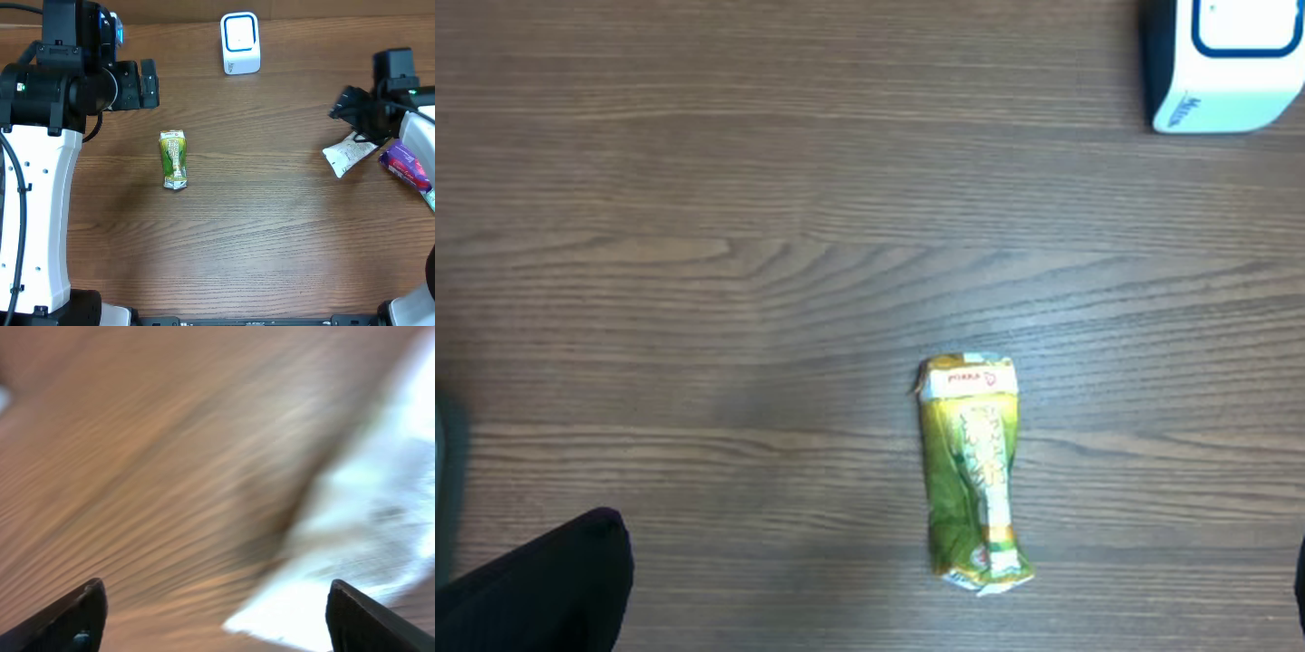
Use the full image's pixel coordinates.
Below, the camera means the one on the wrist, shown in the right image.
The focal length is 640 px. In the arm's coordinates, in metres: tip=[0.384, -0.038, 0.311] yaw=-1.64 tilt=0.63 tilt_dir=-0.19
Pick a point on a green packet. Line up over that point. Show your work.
Green packet: at (974, 470)
Going straight down, the gripper lands at: (906, 456)
Gap right in the image ≈ 0.037 m
Gap up in the image ≈ -0.005 m
Image right, in the arm's axes = (cos(yaw), sin(yaw)) = (cos(-1.64), sin(-1.64)) = (-0.069, -0.998)
Image up, in the arm's axes = (-sin(yaw), cos(yaw)) = (0.998, -0.069)
Move = gap right * image right + gap up * image up = 0.037 * (-0.069, -0.998) + (-0.005) * (0.998, -0.069) = (-0.008, -0.037) m
Goal = tip + move = (0.384, -0.038) + (-0.008, -0.037) = (0.376, -0.075) m
Length of the move = sqrt((-0.008)^2 + (-0.037)^2) = 0.038 m
Lined up to begin with (within 0.02 m)? 0.038 >= 0.02, so no
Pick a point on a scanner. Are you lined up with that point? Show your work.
Scanner: at (1229, 40)
Going straight down, the gripper lands at: (906, 456)
Gap right in the image ≈ 0.192 m
Gap up in the image ≈ 0.256 m
Image right, in the arm's axes = (cos(yaw), sin(yaw)) = (cos(-1.64), sin(-1.64)) = (-0.069, -0.998)
Image up, in the arm's axes = (-sin(yaw), cos(yaw)) = (0.998, -0.069)
Move = gap right * image right + gap up * image up = 0.192 * (-0.069, -0.998) + 0.256 * (0.998, -0.069) = (0.242, -0.209) m
Goal = tip + move = (0.384, -0.038) + (0.242, -0.209) = (0.626, -0.247) m
Length of the move = sqrt(0.242^2 + (-0.209)^2) = 0.320 m
Lined up (within 0.02 m)? 0.320 >= 0.02, so no
